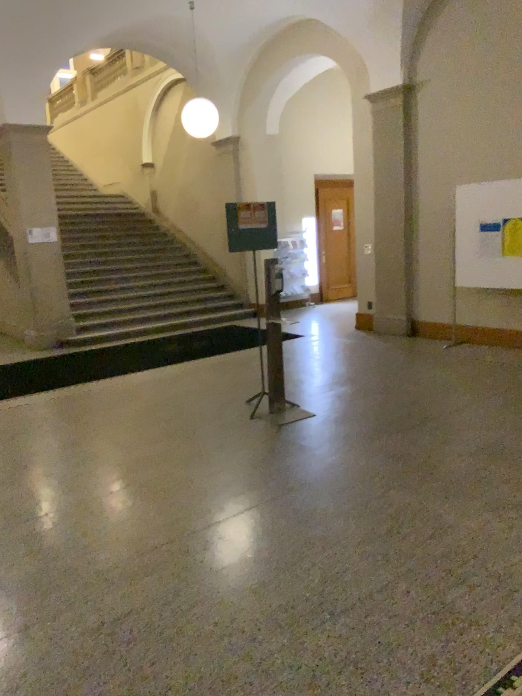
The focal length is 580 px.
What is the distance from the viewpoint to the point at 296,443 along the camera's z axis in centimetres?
423

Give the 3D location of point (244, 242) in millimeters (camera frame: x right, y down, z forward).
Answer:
(-125, -812, 4789)

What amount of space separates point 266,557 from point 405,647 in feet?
2.68

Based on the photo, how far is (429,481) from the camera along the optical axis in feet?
11.4

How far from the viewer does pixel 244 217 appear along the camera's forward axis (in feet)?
15.6

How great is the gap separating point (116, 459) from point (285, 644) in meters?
2.25

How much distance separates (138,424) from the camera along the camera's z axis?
487 centimetres

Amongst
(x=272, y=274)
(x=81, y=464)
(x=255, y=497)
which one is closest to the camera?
(x=255, y=497)

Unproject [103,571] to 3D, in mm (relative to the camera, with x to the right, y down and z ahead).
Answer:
(-740, 1090, 2742)

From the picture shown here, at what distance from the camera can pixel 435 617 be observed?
90.1 inches

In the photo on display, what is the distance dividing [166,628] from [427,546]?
1.27 m

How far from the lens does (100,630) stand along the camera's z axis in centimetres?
233

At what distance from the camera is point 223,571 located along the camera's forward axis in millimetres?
2689

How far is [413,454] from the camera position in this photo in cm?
388

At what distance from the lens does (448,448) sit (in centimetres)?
393

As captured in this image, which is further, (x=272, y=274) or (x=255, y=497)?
(x=272, y=274)

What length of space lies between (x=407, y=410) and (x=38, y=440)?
2993mm

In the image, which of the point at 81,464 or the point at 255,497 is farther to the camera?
the point at 81,464

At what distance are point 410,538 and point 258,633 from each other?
3.19 ft

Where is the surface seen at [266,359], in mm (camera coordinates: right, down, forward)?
(57, 159, 4965)

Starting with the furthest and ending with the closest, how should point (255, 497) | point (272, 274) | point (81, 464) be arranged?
point (272, 274), point (81, 464), point (255, 497)

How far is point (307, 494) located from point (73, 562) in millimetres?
1334
